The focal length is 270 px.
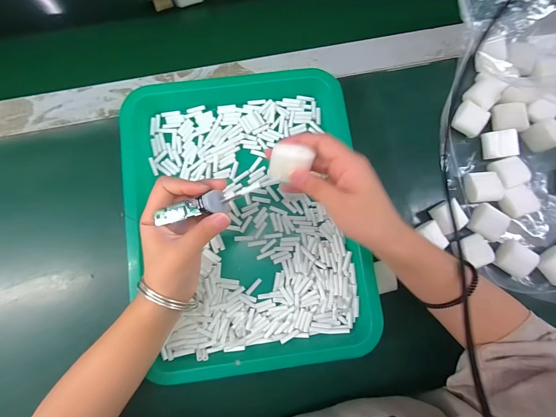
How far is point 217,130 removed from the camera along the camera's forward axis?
340mm

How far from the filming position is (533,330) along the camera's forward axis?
0.240 meters

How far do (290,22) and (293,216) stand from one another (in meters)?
0.308

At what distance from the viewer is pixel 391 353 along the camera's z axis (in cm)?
30.8

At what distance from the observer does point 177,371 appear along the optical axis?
28.1cm

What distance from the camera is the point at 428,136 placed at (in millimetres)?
354

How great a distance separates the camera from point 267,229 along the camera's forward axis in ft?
1.066

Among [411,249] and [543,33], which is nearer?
[411,249]

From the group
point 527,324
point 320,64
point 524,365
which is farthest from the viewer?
point 320,64

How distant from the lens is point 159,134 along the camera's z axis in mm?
339

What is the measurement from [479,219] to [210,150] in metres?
0.337

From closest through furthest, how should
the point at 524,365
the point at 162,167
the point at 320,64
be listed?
the point at 524,365 → the point at 162,167 → the point at 320,64

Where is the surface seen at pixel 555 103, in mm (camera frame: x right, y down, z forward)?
(350, -133, 344)

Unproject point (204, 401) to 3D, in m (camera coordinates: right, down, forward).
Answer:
(-0.080, 0.211, 0.298)

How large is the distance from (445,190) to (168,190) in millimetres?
322

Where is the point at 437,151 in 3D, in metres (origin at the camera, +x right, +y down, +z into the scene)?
(0.205, -0.073, 0.352)

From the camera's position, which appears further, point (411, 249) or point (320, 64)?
point (320, 64)

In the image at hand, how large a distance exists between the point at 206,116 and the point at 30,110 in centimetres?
22.0

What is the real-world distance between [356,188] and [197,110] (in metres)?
0.231

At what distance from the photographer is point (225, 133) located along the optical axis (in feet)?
1.115

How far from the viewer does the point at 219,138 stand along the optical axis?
1.112 ft

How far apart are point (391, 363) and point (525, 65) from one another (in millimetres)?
415

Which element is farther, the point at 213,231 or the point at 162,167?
the point at 162,167
